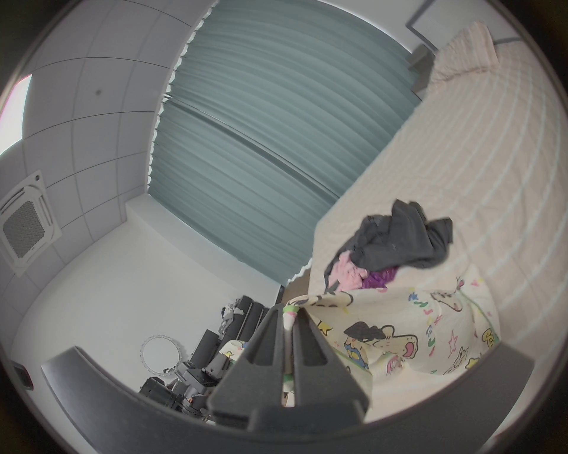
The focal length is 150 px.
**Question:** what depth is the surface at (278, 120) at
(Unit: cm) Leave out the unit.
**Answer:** 127.2

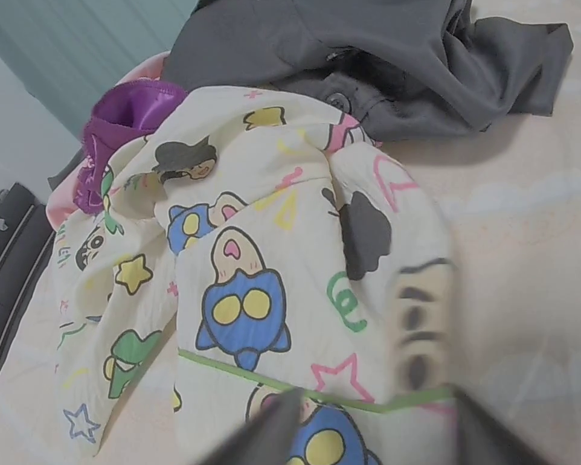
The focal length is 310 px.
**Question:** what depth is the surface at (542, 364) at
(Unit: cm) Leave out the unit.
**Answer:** 7.2

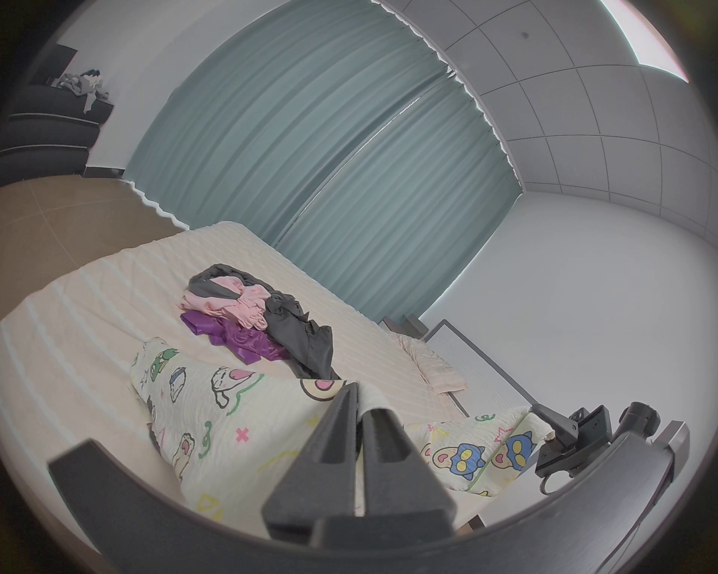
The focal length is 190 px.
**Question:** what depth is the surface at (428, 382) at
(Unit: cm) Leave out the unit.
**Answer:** 124.1

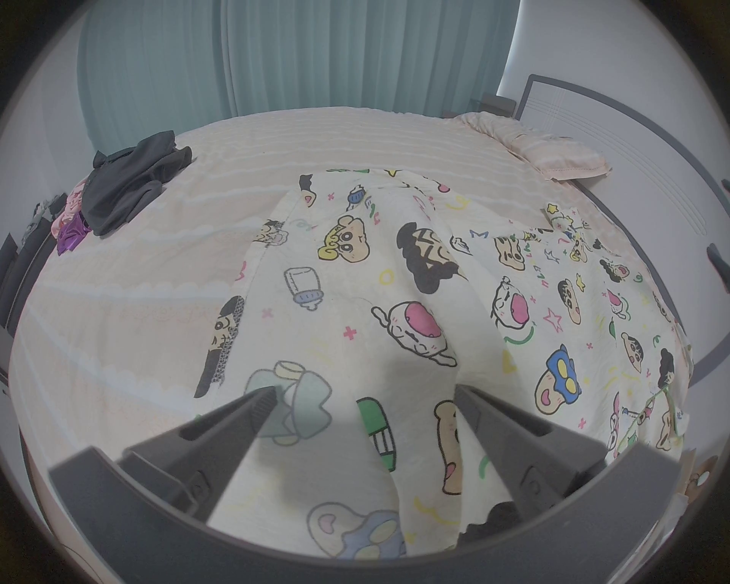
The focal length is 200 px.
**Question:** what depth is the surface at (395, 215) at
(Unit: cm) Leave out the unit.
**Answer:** 12.7

